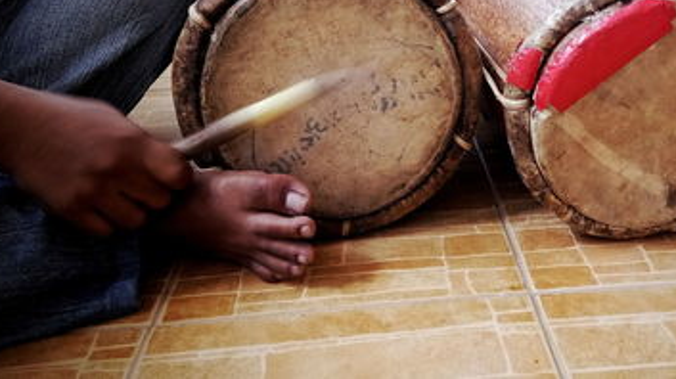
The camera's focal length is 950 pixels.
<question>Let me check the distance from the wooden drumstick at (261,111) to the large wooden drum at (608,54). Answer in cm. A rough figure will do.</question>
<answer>Approx. 38 cm</answer>
